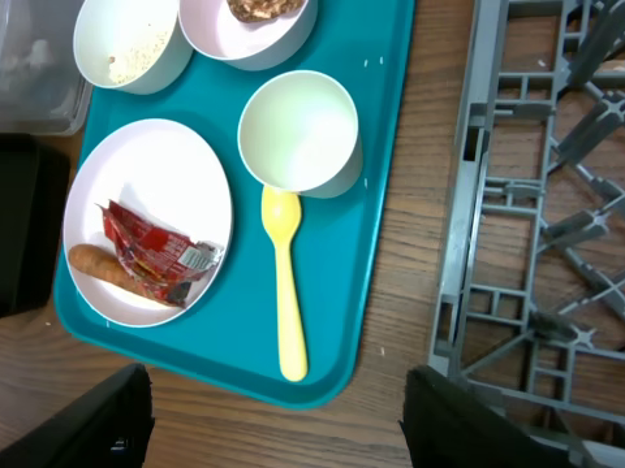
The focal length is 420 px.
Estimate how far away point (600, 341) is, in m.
0.26
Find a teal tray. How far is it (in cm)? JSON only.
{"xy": [215, 345], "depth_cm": 35.8}
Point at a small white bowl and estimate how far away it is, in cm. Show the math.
Pixel: (220, 34)
Opposite edges: (184, 35), (309, 35)
Size in the image = 309 - 184 = 125 px
Actual size ≈ 10.2 cm
Distance from the camera = focal length × actual size / size in the image = 420 × 10.2 / 125 = 34.3 cm
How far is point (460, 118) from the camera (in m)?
0.22
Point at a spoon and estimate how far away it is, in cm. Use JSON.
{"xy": [281, 202], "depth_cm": 33.2}
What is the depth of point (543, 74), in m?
0.27
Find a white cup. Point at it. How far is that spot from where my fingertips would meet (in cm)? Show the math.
Where the fingertips would meet: at (275, 387), depth ≈ 9.5 cm
White cup: at (298, 137), depth ≈ 28.4 cm
Ahead = object depth - fingertip depth = 28.4 - 9.5 = 18.9 cm
Right of the fingertips ≈ 1.5 cm
Down from the fingertips ≈ -9.9 cm
Distance = √(ahead² + right² + down²) = √(18.9² + 1.5² + (-9.9)²) = 21.4 cm
